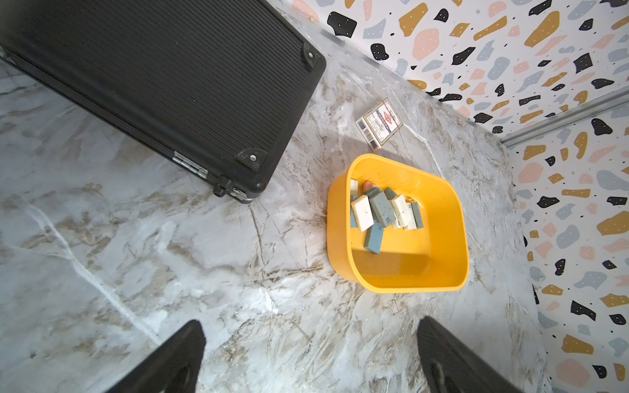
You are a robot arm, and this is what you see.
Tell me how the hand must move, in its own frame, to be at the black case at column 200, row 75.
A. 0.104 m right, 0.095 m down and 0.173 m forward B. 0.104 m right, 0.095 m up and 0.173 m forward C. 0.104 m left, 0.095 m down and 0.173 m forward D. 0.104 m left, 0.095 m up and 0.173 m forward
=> D.
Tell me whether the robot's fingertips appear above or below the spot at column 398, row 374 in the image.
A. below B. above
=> B.
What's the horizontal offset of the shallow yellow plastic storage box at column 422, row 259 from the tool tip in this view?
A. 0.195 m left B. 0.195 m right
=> B.
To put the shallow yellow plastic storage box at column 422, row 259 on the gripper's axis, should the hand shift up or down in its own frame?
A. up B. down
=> B.
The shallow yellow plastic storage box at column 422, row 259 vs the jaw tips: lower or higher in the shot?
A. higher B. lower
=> A.
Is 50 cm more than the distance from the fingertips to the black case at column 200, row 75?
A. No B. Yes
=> B.
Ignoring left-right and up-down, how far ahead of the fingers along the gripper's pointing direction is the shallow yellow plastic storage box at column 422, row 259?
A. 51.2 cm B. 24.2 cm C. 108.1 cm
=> B.
